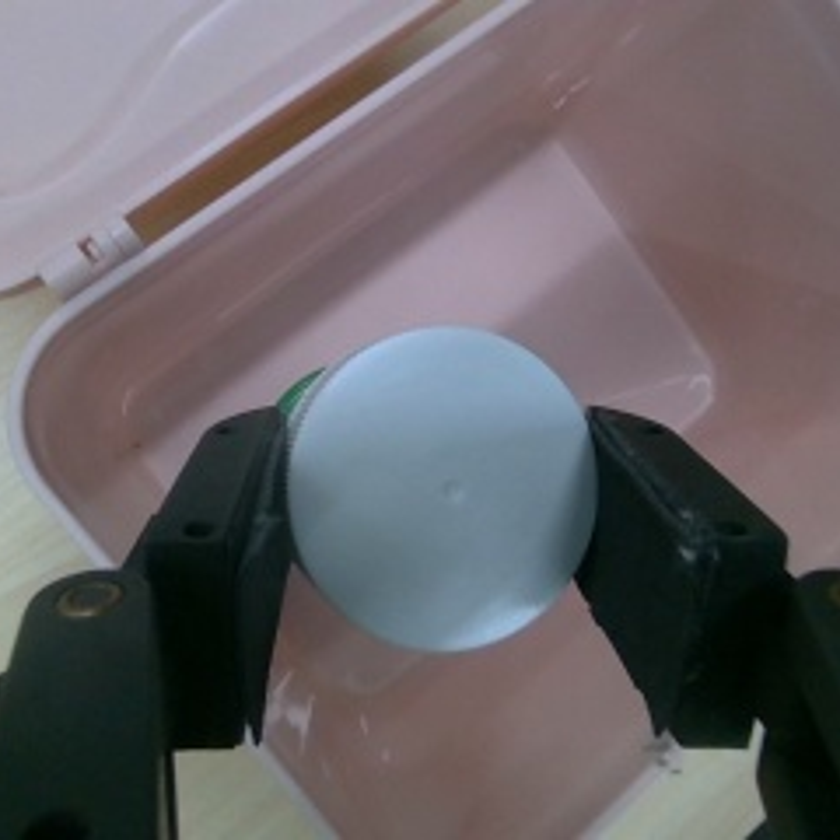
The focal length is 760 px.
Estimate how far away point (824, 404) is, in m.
0.25
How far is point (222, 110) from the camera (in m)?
0.17
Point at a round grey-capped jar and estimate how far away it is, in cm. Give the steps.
Pixel: (442, 488)
Endpoints: (442, 327), (442, 652)
Span in the image = 652 - 327 = 325 px
True span ≈ 4.0 cm
Distance = focal length * true span / span in the image = 760 * 4.0 / 325 = 9.4 cm
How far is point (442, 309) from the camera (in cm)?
29.1
